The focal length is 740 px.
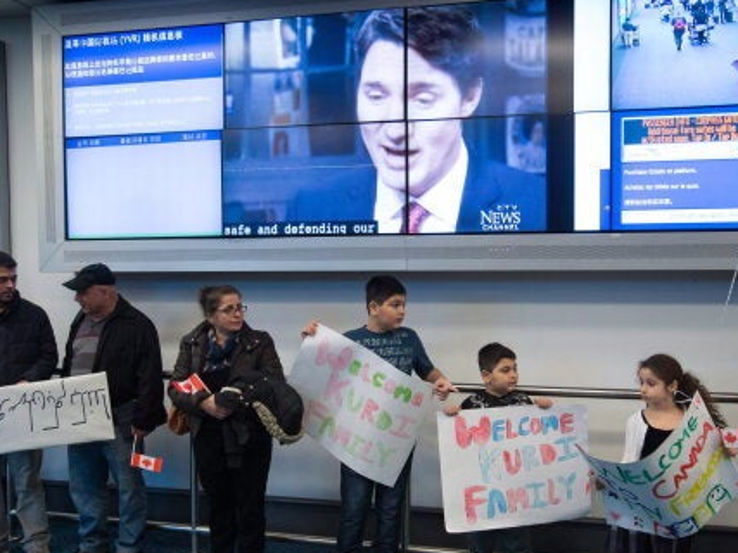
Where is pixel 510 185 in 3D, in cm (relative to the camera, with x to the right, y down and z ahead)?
(67, -43, 348)

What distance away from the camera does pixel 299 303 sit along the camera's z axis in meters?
4.00

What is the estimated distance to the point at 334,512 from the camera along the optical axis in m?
3.89

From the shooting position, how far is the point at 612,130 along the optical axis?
131 inches

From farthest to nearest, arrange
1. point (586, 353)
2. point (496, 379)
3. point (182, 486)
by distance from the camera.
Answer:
point (182, 486) > point (586, 353) > point (496, 379)

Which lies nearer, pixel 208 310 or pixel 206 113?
pixel 208 310

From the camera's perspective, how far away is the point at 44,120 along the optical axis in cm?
424

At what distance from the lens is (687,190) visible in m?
3.24

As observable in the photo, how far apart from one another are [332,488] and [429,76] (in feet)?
7.17

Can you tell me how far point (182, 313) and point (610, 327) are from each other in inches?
91.6

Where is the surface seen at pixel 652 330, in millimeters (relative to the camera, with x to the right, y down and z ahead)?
(1355, 260, 3454)

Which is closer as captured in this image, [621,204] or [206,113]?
[621,204]

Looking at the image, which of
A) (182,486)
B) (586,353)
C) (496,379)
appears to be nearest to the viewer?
(496,379)

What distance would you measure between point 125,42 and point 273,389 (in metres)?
2.19

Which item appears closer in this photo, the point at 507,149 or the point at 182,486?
the point at 507,149

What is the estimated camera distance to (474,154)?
3523mm

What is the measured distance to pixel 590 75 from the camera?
3.36 metres

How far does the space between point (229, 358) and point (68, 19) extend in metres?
2.22

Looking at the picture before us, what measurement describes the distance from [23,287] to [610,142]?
11.4 feet

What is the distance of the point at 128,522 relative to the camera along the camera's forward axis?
3.58 metres

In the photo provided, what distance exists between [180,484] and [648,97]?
3.18 m

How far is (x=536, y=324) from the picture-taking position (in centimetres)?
362

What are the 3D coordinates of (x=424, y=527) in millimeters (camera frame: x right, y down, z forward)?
(285, 1294, 3750)
